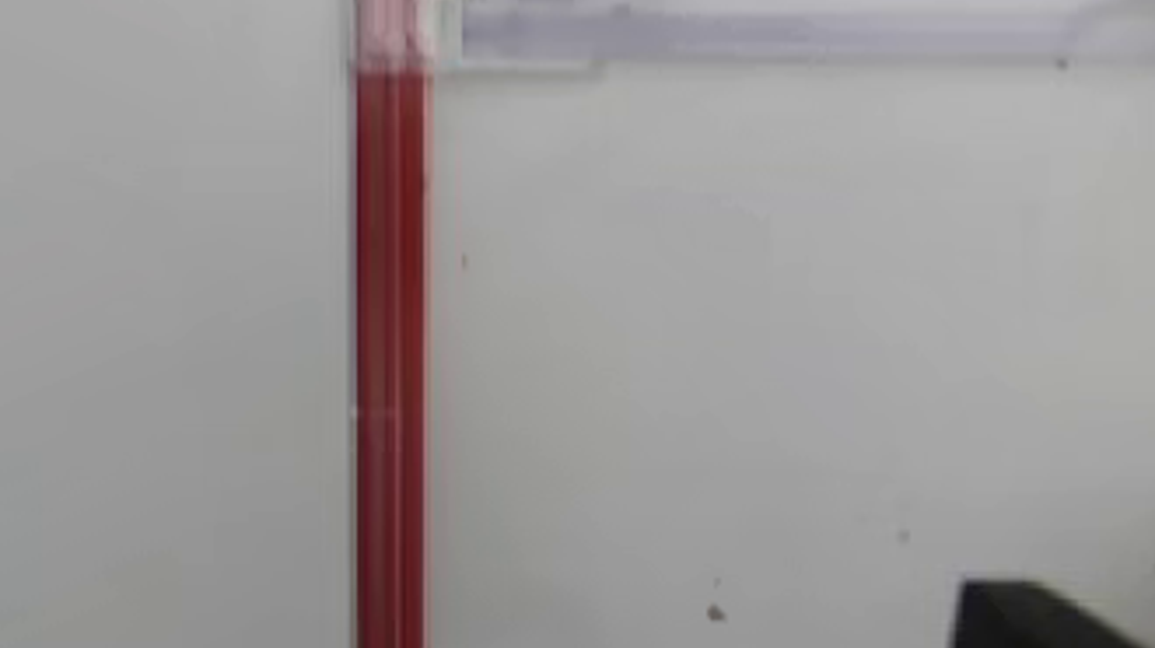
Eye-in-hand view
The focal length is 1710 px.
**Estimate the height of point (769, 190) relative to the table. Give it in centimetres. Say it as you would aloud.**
Zero centimetres.

